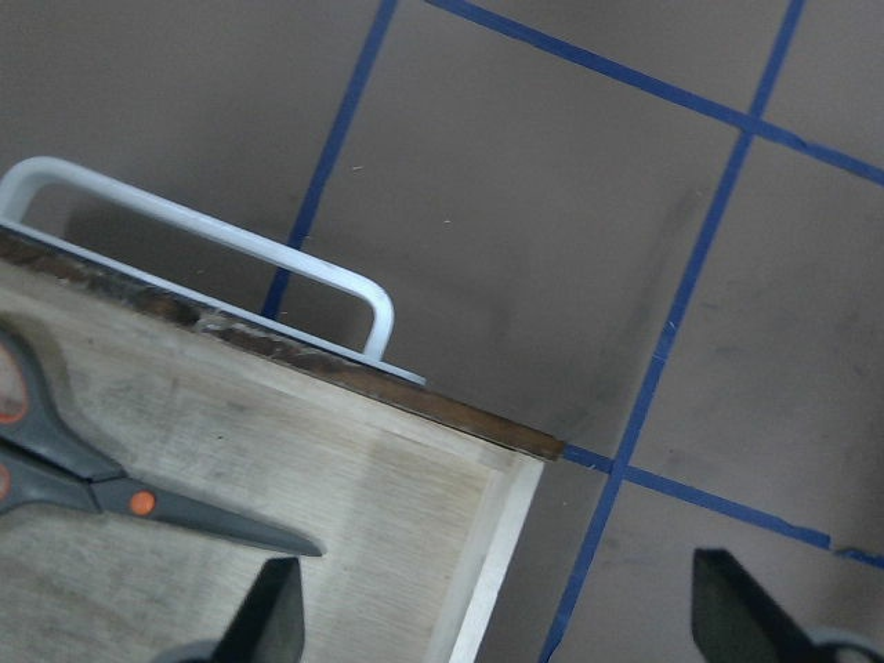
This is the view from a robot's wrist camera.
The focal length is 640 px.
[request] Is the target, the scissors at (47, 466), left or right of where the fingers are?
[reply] Left
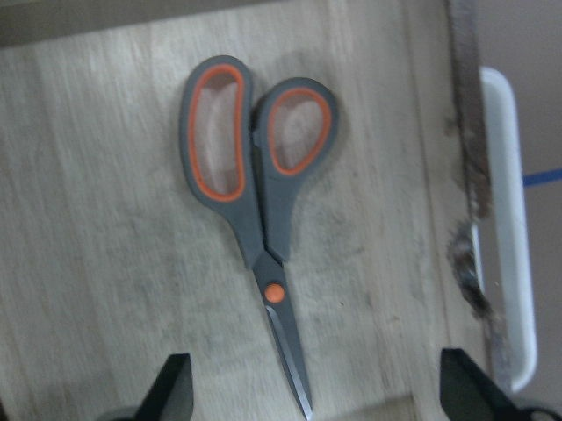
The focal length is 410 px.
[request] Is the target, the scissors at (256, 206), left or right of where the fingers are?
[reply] Left
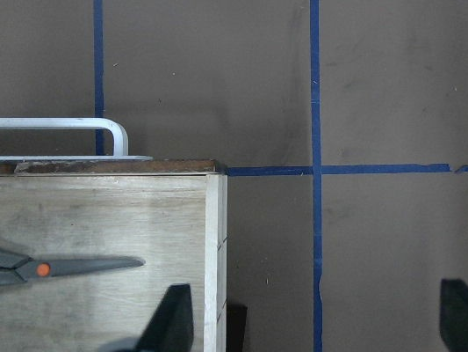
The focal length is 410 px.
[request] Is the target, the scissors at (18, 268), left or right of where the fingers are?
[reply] Left
